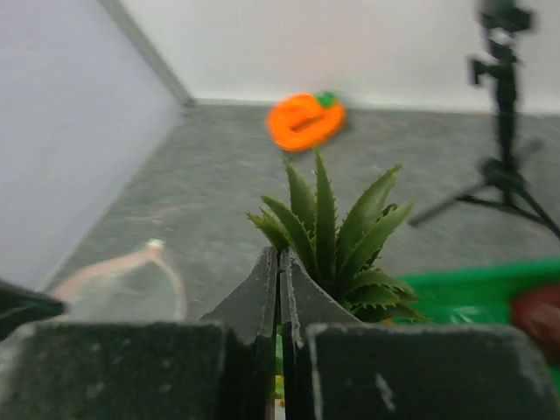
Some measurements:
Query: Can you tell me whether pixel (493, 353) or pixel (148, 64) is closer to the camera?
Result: Pixel (493, 353).
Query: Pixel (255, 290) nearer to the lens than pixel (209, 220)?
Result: Yes.
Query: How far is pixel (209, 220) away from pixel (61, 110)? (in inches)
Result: Around 17.0 inches.
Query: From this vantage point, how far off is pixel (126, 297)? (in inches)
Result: Around 18.7 inches.
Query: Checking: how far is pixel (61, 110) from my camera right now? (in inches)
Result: Around 31.3 inches.
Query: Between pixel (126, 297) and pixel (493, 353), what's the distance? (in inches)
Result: Around 19.7 inches.
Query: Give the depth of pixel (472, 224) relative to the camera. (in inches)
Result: Around 17.3 inches.
